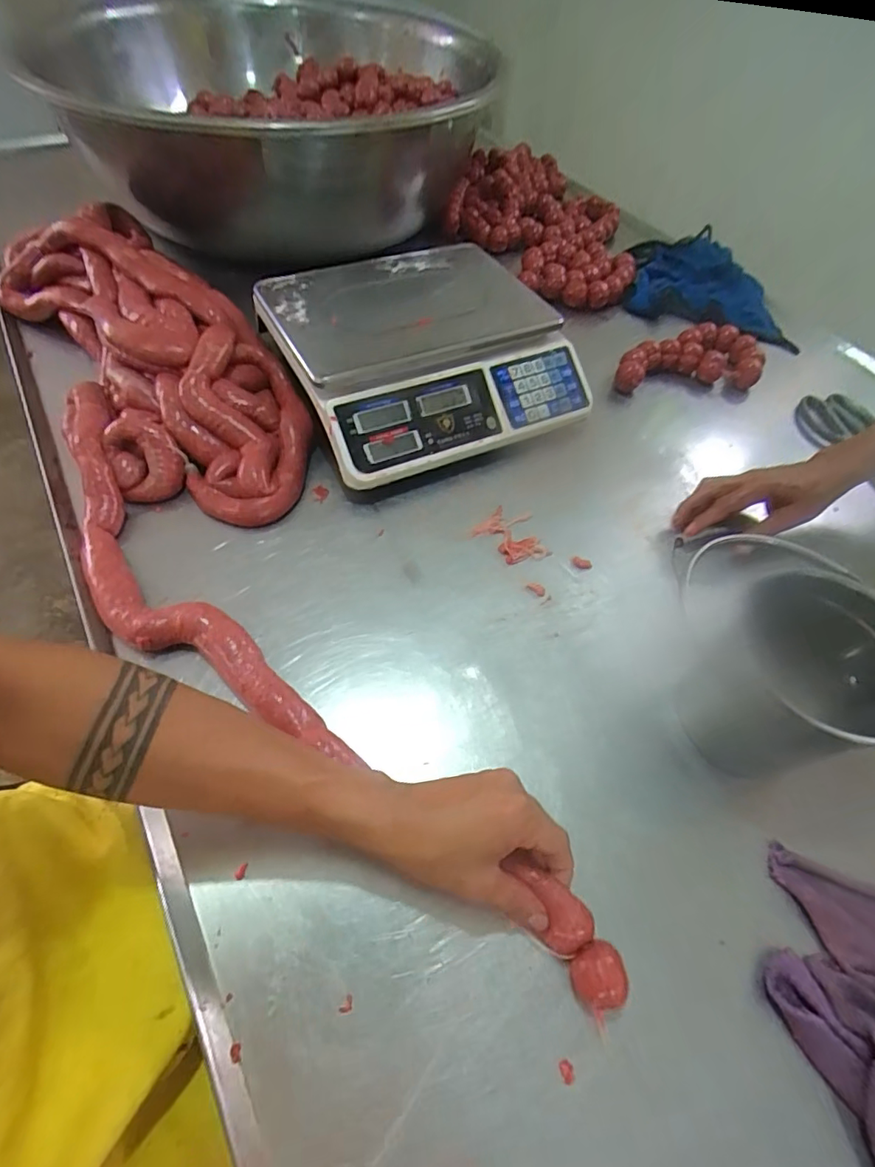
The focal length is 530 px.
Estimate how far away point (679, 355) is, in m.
0.742
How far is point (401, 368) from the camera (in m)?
0.620
